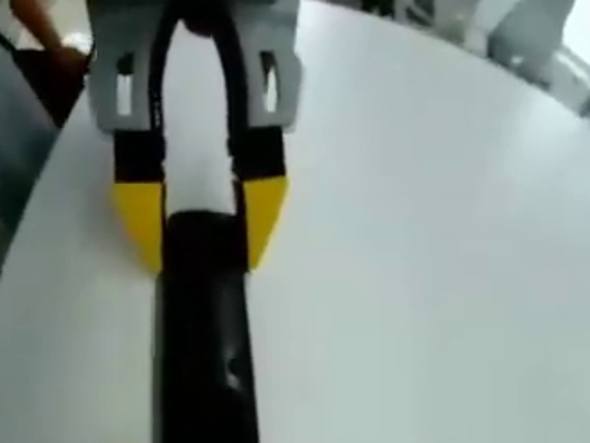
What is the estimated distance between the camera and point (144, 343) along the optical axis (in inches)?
6.01

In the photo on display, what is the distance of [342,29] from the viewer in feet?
1.719

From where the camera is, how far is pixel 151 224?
16.2 cm

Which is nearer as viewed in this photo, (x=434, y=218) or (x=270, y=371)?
(x=270, y=371)

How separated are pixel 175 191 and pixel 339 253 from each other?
0.103 m

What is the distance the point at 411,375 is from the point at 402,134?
0.227 m

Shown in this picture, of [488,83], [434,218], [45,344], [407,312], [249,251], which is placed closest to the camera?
[45,344]

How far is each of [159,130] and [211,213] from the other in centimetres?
5.7

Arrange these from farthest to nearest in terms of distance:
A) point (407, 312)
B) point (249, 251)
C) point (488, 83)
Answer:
1. point (488, 83)
2. point (407, 312)
3. point (249, 251)

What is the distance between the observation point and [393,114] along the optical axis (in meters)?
0.362

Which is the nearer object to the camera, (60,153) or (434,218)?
(60,153)

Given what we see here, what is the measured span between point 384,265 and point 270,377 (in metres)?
0.100

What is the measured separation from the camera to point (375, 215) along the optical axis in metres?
0.251

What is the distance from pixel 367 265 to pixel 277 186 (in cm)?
8.0

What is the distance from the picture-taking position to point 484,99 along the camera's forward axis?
509mm

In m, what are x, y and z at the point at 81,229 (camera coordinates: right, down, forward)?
(-0.114, 0.002, 0.182)

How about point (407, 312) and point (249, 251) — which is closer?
point (249, 251)

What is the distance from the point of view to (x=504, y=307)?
0.235 metres

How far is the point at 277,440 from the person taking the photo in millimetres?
142

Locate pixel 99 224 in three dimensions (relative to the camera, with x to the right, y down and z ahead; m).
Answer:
(-0.105, 0.000, 0.188)

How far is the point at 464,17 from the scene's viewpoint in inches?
82.72

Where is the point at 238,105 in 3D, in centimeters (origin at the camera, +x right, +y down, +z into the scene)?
(-2.3, -5.2, 16.3)

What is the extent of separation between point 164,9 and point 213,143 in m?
0.125
